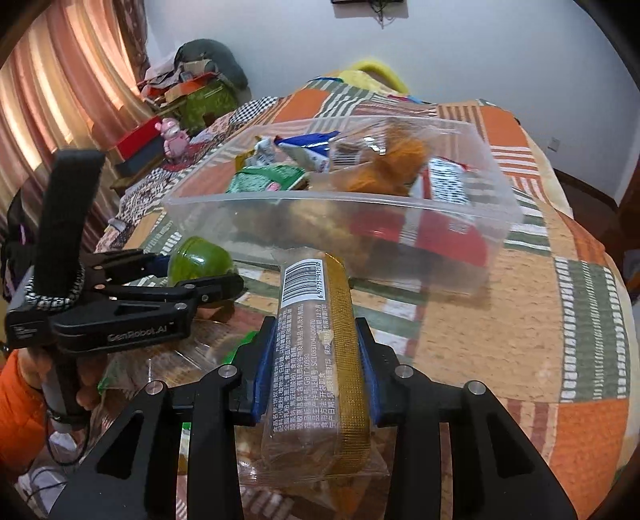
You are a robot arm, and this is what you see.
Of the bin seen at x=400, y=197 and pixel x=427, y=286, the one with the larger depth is pixel x=427, y=286.
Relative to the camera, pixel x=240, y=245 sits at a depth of 8 inches.
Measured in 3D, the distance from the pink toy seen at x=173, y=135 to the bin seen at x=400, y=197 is 44 inches.
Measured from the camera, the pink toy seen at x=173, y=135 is 34 inches away.
